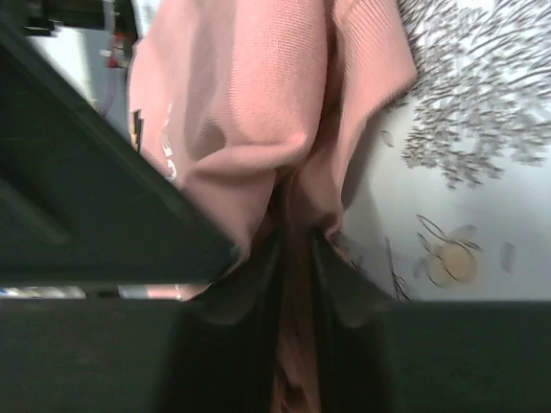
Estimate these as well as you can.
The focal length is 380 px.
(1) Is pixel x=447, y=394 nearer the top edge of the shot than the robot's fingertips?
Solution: no
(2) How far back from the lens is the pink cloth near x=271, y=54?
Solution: 0.103 m
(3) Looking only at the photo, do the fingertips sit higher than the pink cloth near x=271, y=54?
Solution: no
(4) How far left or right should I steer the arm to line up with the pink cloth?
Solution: left 0.007 m
